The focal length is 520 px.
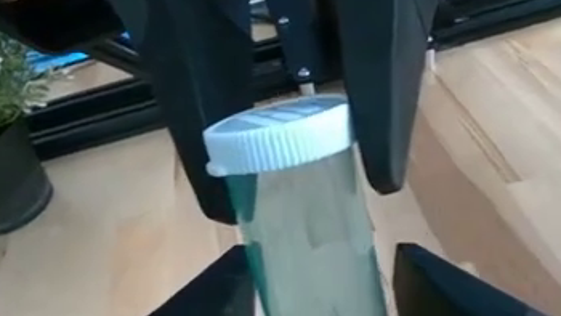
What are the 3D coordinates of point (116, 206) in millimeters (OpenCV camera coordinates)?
(-128, 38, 404)

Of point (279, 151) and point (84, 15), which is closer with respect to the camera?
point (279, 151)

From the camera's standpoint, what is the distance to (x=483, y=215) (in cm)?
31.8

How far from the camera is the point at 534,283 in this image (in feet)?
0.90

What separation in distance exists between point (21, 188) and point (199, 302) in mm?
370

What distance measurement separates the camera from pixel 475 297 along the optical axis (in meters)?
0.08

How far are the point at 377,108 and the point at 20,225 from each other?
0.40 metres

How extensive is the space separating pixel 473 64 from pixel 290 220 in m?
0.40

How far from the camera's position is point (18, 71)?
335 mm

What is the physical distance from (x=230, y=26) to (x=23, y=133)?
1.081ft

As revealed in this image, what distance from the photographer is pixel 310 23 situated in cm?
45.9

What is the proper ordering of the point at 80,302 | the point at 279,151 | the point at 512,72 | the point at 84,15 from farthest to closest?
1. the point at 512,72
2. the point at 80,302
3. the point at 84,15
4. the point at 279,151

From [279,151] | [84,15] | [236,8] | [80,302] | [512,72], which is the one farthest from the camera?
[512,72]

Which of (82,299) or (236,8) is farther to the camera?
(82,299)

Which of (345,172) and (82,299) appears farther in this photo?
(82,299)

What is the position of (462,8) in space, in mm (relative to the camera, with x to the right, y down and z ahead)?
(171, -140, 489)

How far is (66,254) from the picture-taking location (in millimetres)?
375

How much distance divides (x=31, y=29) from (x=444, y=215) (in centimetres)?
25.9

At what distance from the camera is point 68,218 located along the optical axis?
405mm

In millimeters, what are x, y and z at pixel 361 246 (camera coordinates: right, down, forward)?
(14, 15, 91)

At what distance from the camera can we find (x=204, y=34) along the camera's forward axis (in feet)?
0.35

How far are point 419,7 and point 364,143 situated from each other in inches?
1.07

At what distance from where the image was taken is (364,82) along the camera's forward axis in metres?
0.09
